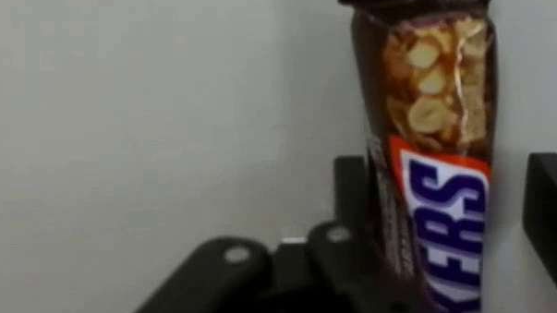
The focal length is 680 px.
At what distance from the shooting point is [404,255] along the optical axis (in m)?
0.15

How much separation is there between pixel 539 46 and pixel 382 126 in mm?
48

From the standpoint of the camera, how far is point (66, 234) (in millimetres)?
184

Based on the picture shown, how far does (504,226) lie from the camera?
0.18 metres

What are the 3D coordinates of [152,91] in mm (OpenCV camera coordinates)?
(-31, -16, 169)

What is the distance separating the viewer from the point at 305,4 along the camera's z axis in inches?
6.27

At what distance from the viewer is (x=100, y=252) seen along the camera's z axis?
185 mm

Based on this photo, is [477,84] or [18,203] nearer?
[477,84]

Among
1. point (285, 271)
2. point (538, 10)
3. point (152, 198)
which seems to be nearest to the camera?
point (285, 271)

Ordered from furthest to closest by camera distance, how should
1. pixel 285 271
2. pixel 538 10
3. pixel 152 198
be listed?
pixel 152 198, pixel 538 10, pixel 285 271

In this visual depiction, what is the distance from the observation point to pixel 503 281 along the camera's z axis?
182 millimetres

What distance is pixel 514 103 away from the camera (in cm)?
16.5

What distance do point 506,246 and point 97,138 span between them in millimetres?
110

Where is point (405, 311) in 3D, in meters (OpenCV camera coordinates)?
(0.018, 0.022, 0.096)

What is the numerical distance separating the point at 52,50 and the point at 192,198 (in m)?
0.05

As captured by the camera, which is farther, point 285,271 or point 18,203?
point 18,203

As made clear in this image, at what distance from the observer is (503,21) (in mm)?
158

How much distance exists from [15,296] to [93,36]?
0.252ft

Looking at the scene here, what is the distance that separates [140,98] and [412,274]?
0.256 feet

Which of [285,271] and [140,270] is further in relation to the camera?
[140,270]

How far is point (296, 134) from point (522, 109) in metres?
0.06

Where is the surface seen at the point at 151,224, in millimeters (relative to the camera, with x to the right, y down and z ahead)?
(-33, 18, 182)

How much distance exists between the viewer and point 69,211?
0.595 ft
